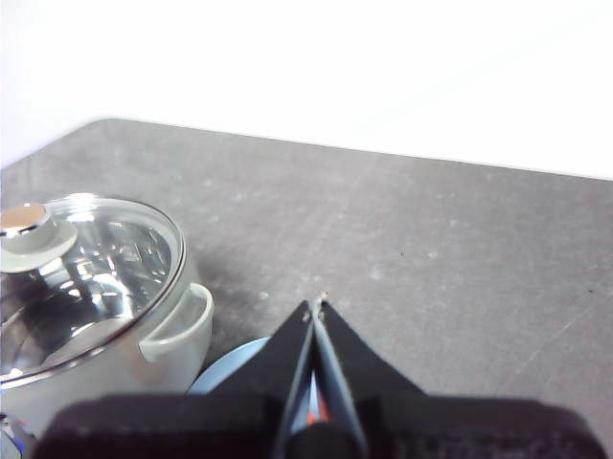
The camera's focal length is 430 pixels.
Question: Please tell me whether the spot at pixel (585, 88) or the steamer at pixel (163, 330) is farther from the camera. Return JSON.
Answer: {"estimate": "spot at pixel (585, 88)"}

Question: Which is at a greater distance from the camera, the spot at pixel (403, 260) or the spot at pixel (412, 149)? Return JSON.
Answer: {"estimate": "spot at pixel (412, 149)"}

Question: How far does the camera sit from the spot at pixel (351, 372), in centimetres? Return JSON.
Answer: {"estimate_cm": 8.6}

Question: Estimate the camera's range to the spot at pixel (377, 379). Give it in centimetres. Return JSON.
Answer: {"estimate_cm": 8.4}

